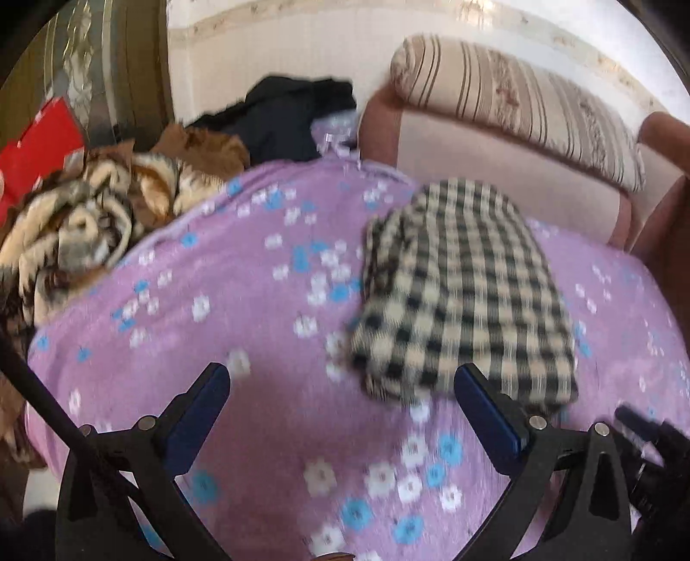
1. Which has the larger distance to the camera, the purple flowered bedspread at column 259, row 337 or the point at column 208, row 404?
the purple flowered bedspread at column 259, row 337
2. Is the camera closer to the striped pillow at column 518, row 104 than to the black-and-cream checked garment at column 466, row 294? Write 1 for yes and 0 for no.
0
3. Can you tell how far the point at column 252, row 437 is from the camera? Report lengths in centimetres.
around 17.0 cm
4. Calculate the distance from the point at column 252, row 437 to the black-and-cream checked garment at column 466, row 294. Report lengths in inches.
around 8.5 in
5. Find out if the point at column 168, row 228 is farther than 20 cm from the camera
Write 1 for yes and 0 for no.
1
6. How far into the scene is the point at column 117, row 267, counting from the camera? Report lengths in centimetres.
around 28.0 cm
